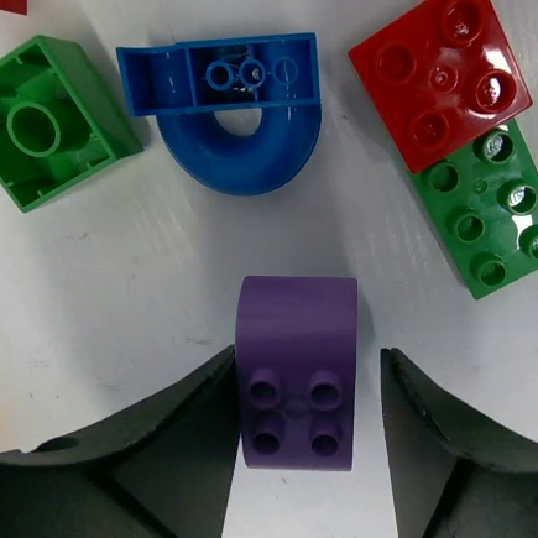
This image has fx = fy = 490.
With image x growing to the right, if the target is the green square brick near 38,118 and the gripper is at the red brick near 452,74, is the error (target x minus gripper x) negative or positive?
[A] negative [B] positive
A
After rotating the photo 90 degrees clockwise, is the blue arch brick near 236,124 lower or higher than the green square brick near 38,118?
[A] higher [B] lower
B
If the purple brick near 298,327 and the red brick near 452,74 swapped places, which way would the purple brick near 298,327 have to move across the image, left or right?
[A] right [B] left
A
